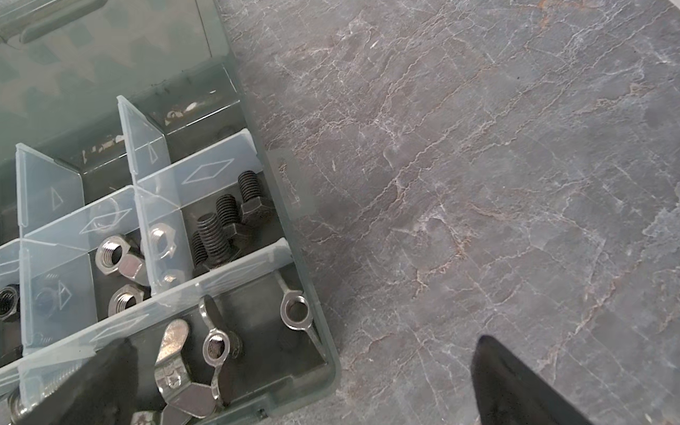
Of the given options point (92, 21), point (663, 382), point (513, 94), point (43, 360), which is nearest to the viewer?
point (43, 360)

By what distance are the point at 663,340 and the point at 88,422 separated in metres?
0.257

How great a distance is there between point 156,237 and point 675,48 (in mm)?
352

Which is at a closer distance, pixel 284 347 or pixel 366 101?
pixel 284 347

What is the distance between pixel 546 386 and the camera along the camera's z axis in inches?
3.25

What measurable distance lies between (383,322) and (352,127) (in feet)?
0.403

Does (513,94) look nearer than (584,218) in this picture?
No

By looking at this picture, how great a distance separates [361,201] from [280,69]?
122 millimetres

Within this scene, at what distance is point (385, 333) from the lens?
0.221 meters

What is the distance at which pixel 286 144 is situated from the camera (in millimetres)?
254

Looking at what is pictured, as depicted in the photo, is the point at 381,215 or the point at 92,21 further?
the point at 92,21

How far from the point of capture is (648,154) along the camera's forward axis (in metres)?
0.233

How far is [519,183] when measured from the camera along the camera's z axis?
235 mm

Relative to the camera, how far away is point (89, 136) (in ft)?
0.756

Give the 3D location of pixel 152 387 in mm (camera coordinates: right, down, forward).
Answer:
(-115, 98, 218)

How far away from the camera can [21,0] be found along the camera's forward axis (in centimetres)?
30.5

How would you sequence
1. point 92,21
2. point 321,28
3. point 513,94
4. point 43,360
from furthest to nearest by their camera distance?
point 92,21 → point 321,28 → point 513,94 → point 43,360

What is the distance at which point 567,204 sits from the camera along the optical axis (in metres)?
0.230

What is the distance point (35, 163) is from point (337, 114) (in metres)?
0.210

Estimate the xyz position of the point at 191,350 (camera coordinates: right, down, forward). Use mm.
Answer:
(-92, 78, 220)

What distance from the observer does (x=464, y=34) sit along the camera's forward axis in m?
0.264

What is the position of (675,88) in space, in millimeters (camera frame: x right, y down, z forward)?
(213, -76, 241)

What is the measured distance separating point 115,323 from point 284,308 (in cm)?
8.8
